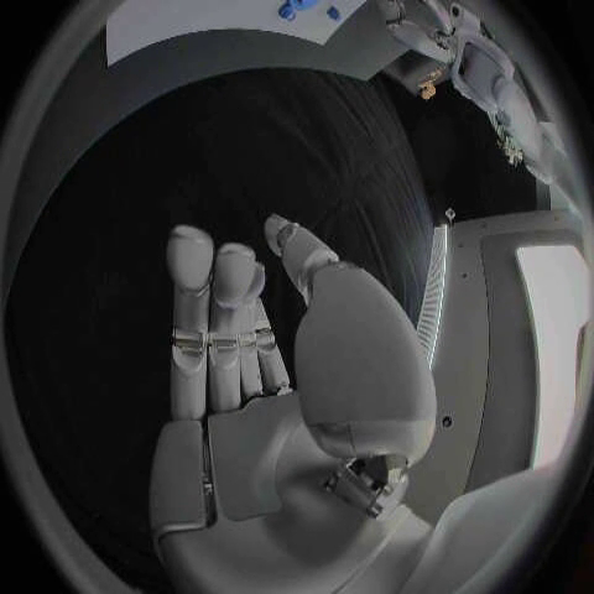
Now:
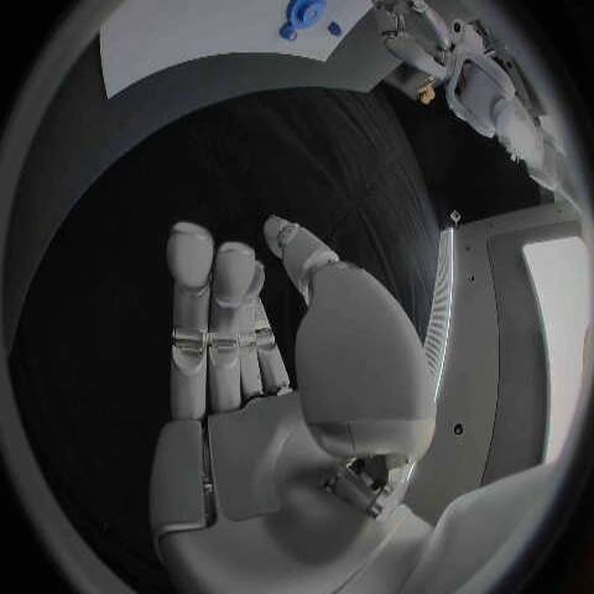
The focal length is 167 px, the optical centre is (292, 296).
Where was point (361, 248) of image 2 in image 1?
[355, 237]
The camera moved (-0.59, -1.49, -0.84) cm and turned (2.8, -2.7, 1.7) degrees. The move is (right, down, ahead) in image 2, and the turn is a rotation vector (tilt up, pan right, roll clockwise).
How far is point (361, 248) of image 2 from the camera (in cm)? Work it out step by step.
Same point in image 1: (355, 237)
Lens distortion: too large to triangulate
Estimated depth ≈ 92.0 cm
